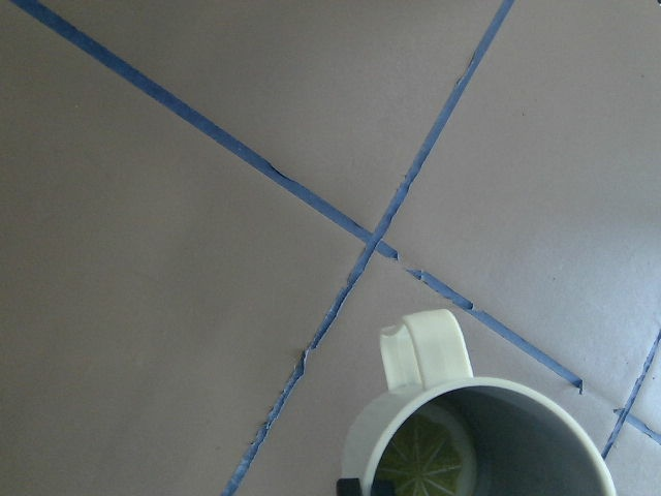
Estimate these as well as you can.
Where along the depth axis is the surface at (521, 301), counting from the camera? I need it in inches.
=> About 18.6in.
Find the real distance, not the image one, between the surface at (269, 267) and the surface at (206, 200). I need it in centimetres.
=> Approximately 6.9cm.
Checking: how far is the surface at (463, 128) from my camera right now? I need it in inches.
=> Depth: 16.9in.
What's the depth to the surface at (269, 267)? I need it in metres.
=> 0.372m or so.
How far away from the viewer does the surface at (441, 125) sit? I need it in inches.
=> The depth is 16.5in.
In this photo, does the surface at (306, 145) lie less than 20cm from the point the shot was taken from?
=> no
